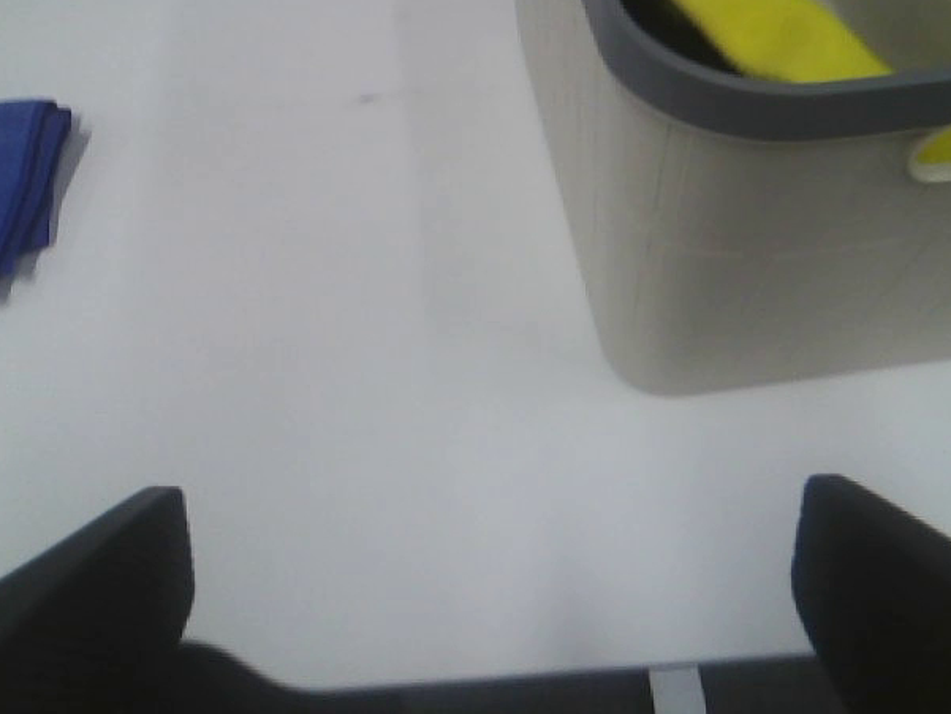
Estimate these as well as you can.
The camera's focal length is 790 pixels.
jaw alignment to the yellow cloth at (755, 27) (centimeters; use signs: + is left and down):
[-11.6, -7.2]
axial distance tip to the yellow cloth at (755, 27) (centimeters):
24.9
